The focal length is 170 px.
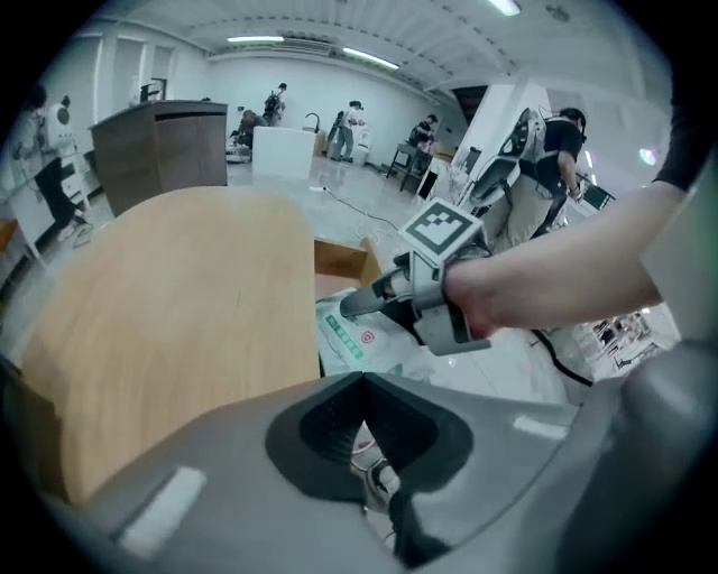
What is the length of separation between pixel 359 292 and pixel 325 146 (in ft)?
17.205

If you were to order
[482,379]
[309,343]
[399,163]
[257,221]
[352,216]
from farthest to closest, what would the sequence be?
[399,163] > [352,216] > [482,379] > [257,221] > [309,343]

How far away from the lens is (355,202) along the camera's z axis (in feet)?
5.659

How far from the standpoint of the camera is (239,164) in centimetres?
181.6

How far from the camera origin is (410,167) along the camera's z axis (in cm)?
279.9

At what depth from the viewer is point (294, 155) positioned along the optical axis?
160.3cm

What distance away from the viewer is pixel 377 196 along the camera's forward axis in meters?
2.151

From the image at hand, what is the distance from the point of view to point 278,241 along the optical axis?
24.5 cm

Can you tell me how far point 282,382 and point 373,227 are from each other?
1.450 m

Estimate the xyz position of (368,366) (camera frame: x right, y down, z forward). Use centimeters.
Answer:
(0.9, 8.5, 17.8)

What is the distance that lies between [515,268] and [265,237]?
1.032 ft

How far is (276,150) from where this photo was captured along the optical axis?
1.516 m

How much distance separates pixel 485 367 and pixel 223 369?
1115 mm

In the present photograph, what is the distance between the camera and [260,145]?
1.423 metres

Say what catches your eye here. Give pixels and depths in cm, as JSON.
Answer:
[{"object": "packet", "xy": [352, 343], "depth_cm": 19.0}]

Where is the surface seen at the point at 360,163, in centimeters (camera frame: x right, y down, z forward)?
(-0.1, -331.1, 381.1)

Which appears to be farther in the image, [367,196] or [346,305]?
[367,196]

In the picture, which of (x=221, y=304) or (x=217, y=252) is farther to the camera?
(x=217, y=252)
